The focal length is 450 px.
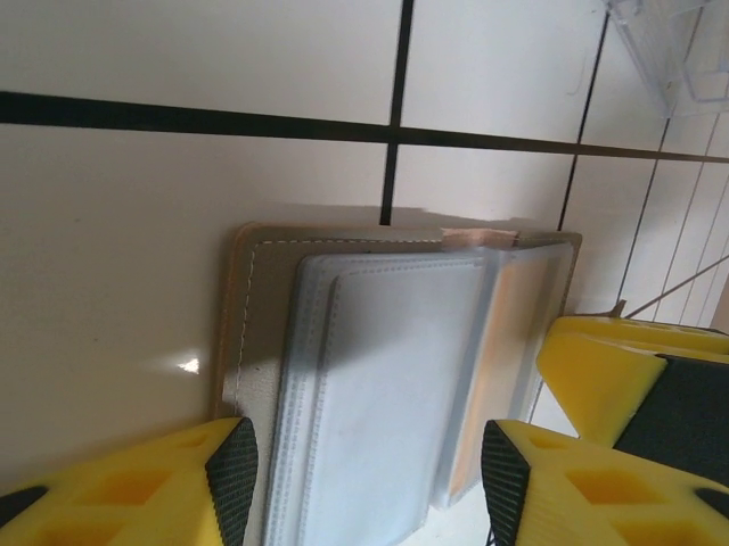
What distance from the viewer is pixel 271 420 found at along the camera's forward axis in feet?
0.322

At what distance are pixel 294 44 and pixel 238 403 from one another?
0.232 ft

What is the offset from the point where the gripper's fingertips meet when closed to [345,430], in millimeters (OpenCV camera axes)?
(-5, 3, 15)

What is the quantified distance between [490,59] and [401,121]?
37 millimetres

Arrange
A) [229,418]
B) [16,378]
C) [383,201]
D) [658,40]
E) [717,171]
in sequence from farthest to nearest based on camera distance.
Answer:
1. [717,171]
2. [658,40]
3. [383,201]
4. [229,418]
5. [16,378]

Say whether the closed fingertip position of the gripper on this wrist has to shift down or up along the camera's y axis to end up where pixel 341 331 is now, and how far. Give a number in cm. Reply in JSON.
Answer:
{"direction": "up", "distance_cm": 2.2}

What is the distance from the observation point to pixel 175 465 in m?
0.069

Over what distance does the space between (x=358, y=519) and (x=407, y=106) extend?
0.109 metres

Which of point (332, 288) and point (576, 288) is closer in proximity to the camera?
point (332, 288)

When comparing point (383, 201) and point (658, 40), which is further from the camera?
point (658, 40)

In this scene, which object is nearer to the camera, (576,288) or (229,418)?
(229,418)

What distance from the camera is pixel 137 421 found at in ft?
0.271

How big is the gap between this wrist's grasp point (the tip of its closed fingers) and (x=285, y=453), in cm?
2.0

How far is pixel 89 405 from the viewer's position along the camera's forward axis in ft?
0.249

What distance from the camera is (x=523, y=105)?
0.448 feet

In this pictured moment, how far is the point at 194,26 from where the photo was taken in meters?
0.070

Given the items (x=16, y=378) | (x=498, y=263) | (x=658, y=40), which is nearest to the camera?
(x=16, y=378)

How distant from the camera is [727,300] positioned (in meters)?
0.563

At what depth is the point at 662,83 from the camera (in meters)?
0.204

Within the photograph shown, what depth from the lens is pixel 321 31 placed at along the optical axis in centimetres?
8.5

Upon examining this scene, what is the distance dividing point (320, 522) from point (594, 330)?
0.125 meters

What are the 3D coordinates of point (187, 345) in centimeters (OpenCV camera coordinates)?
(-3.3, 1.3, 8.5)

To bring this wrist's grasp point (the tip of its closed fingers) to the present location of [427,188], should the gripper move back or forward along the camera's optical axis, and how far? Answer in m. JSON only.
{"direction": "forward", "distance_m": 0.024}

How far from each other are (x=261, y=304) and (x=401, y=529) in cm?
9.9

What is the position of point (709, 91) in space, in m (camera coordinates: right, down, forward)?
(0.196, -0.104, 0.252)

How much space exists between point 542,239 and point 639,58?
8.8 cm

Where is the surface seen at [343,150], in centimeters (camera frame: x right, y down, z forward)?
(-0.4, -2.7, 9.6)
